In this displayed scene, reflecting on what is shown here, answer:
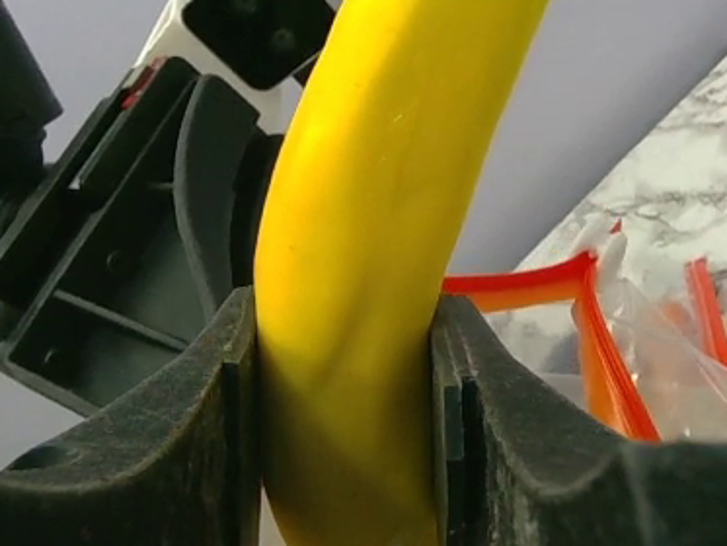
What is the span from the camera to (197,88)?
0.220 metres

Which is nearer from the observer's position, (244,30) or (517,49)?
(517,49)

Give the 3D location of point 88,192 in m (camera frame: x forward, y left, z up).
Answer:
(0.214, 0.076, 0.023)

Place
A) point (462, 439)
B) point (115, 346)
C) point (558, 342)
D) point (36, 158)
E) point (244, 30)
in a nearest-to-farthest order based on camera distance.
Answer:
point (462, 439) → point (115, 346) → point (244, 30) → point (36, 158) → point (558, 342)

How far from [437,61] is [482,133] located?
0.045ft

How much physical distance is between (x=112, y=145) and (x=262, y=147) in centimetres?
4.3

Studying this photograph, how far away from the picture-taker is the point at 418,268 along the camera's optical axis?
118 mm

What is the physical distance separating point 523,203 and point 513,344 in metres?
0.164

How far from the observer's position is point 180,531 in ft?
0.264

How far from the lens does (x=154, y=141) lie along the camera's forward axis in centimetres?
22.0

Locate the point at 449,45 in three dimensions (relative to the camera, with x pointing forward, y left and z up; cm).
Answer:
(10.7, -1.2, 3.2)

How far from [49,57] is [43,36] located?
1.8cm

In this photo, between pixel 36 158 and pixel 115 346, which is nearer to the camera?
pixel 115 346

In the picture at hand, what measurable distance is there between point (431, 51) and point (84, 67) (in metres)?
0.600

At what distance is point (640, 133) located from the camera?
697 mm

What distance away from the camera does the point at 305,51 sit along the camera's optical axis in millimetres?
256

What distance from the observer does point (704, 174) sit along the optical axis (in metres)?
0.551

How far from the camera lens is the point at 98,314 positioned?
203mm

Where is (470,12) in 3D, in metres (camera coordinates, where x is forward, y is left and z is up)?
(0.106, -0.015, 0.037)

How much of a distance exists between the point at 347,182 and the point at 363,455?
0.043m

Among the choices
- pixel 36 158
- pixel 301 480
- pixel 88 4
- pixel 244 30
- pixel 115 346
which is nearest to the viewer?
pixel 301 480

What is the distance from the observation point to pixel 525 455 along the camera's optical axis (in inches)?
2.88

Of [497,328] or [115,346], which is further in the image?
[497,328]
